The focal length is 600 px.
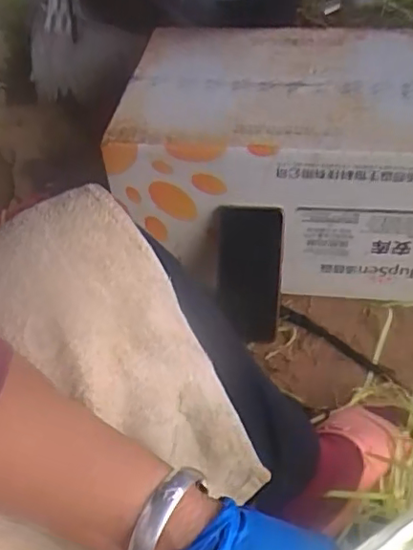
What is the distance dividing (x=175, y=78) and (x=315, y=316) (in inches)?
14.27

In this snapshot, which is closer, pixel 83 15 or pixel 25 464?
pixel 25 464

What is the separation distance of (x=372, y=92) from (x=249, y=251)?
0.244 metres

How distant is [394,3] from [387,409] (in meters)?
0.925

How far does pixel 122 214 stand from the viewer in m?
0.342

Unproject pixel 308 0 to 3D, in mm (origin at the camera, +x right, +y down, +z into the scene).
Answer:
(210, -563, 1271)

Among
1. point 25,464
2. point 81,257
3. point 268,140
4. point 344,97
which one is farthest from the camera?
point 344,97

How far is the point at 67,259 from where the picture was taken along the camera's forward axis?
327 millimetres

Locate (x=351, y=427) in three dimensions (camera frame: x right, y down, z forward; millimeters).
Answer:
(152, 159, 612)

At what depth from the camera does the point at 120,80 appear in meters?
0.972

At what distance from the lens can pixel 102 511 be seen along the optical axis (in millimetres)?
267

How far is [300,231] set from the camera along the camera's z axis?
0.758 m

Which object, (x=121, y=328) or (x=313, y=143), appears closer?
(x=121, y=328)

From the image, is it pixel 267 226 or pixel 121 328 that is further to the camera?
pixel 267 226

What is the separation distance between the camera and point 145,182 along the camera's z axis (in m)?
0.723

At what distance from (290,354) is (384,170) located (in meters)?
0.254

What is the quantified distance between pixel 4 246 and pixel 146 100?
1.614 ft

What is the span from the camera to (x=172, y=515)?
0.259 metres

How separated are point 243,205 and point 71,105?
18.95 inches

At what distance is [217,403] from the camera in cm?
39.3

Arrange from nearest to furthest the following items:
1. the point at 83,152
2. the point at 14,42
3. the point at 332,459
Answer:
the point at 332,459 → the point at 83,152 → the point at 14,42

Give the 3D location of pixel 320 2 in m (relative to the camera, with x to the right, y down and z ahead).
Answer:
(0.235, -0.557, 1.266)

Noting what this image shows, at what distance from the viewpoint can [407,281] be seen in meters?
0.789
